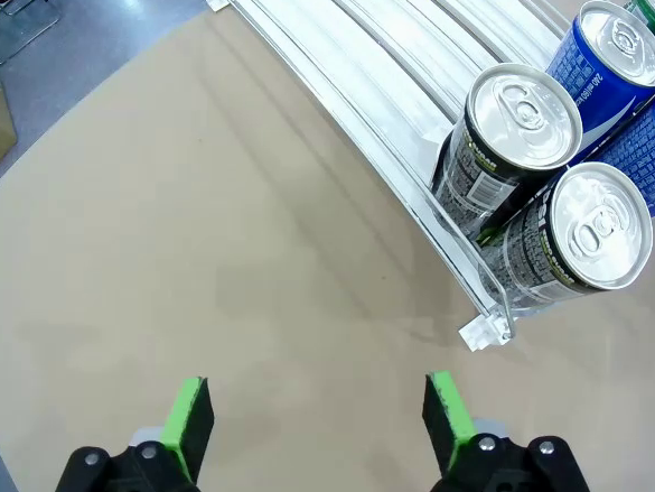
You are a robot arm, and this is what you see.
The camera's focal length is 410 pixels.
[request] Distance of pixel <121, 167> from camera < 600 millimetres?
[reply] yes
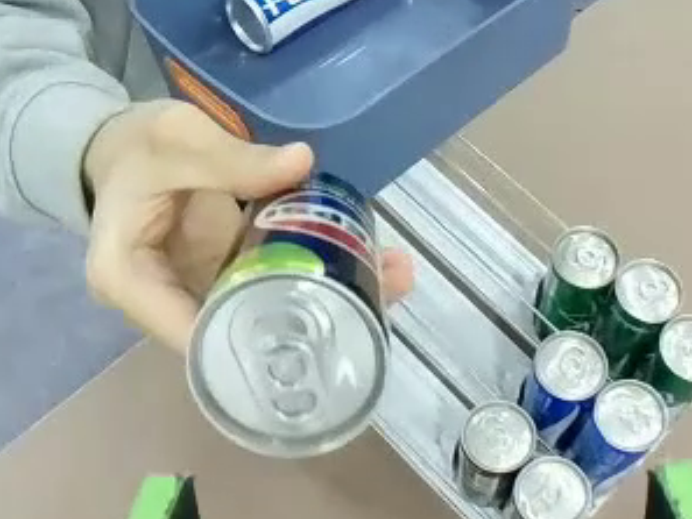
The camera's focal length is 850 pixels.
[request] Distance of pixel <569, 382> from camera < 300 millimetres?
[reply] no
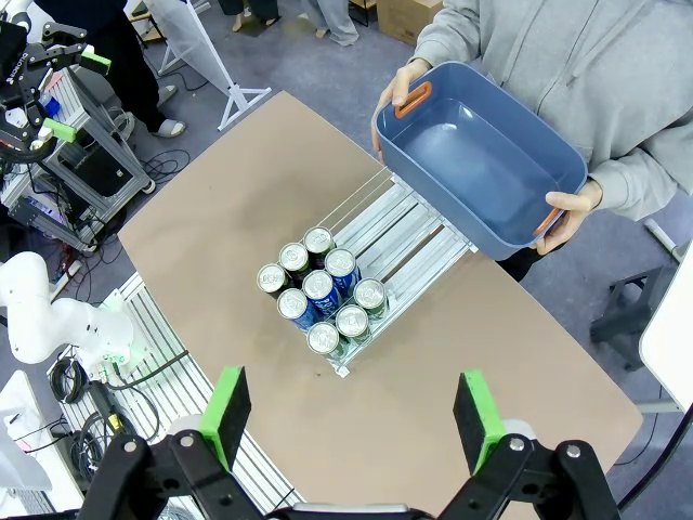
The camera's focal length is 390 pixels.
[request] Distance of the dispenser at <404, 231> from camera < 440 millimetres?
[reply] no
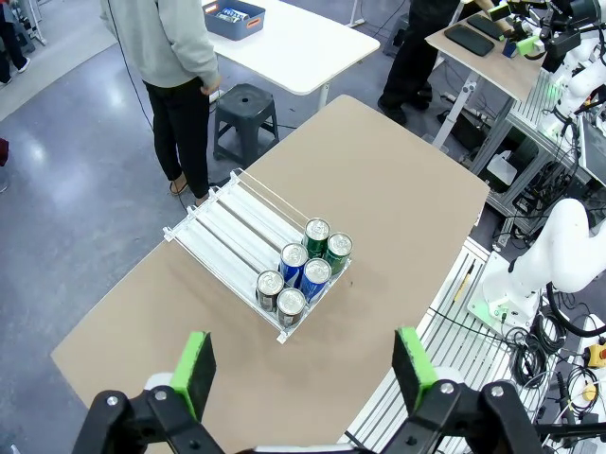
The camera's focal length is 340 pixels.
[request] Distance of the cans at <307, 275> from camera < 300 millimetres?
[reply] no
